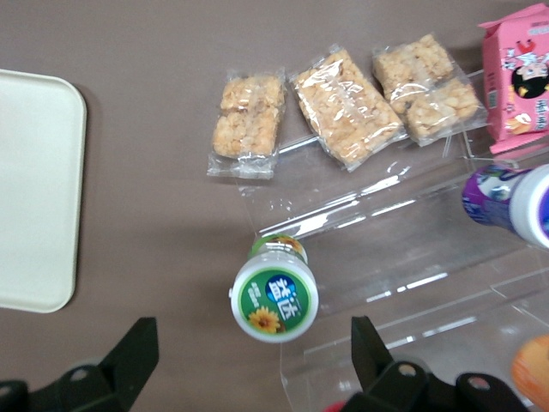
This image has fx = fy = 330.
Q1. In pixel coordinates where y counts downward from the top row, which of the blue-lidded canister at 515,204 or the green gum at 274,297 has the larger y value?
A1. the green gum

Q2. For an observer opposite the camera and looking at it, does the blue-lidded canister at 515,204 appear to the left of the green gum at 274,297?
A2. yes

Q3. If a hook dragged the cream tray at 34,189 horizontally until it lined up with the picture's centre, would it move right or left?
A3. right

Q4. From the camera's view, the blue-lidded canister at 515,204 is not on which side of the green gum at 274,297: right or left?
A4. left

